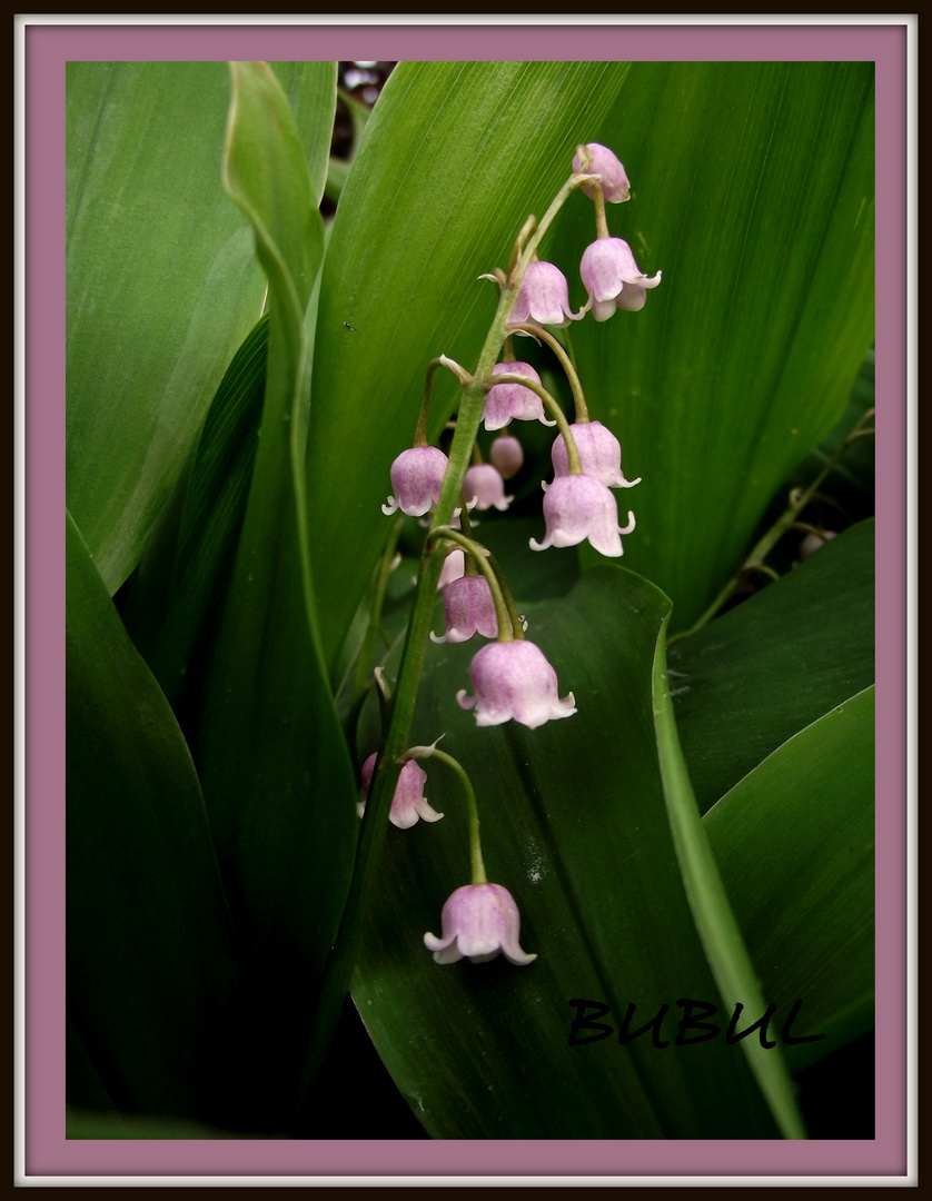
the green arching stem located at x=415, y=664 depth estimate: 9 cm.
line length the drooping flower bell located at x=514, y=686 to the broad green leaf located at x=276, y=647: 2 cm.
